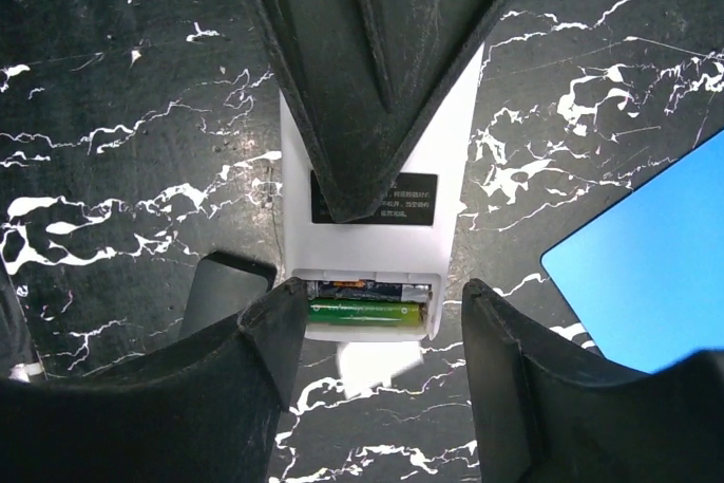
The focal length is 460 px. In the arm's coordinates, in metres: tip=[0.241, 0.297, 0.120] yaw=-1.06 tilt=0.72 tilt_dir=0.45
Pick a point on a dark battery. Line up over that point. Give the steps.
Dark battery: at (359, 290)
Going straight down, the gripper lands at: (380, 286)
Gap right in the picture ≈ -0.007 m
Gap up in the picture ≈ -0.003 m
Picture right, in the arm's axes = (cos(yaw), sin(yaw)) = (cos(-1.06), sin(-1.06)) = (0.489, -0.872)
Picture up, in the arm's axes = (-sin(yaw), cos(yaw)) = (0.872, 0.489)
Move = gap right * picture right + gap up * picture up = -0.007 * (0.489, -0.872) + (-0.003) * (0.872, 0.489) = (-0.006, 0.005) m
Goal = tip + move = (0.241, 0.297) + (-0.006, 0.005) = (0.235, 0.302) m
Distance to move = sqrt((-0.006)^2 + 0.005^2) = 0.008 m
Lined up to begin with (within 0.02 m)? 0.008 < 0.02, so yes
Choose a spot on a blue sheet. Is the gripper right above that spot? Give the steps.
Blue sheet: at (710, 265)
Going straight down, the gripper lands at: (380, 286)
Gap right in the picture ≈ 0.196 m
Gap up in the picture ≈ -0.020 m, ignoring height (the point only appears above the landing spot because of the viewpoint)
Picture right, in the arm's axes = (cos(yaw), sin(yaw)) = (cos(-1.06), sin(-1.06)) = (0.489, -0.872)
Picture up, in the arm's axes = (-sin(yaw), cos(yaw)) = (0.872, 0.489)
Move = gap right * picture right + gap up * picture up = 0.196 * (0.489, -0.872) + (-0.020) * (0.872, 0.489) = (0.078, -0.181) m
Goal = tip + move = (0.241, 0.297) + (0.078, -0.181) = (0.319, 0.116) m
Distance to move = sqrt(0.078^2 + (-0.181)^2) = 0.197 m
Lined up (within 0.02 m)? 0.197 >= 0.02, so no
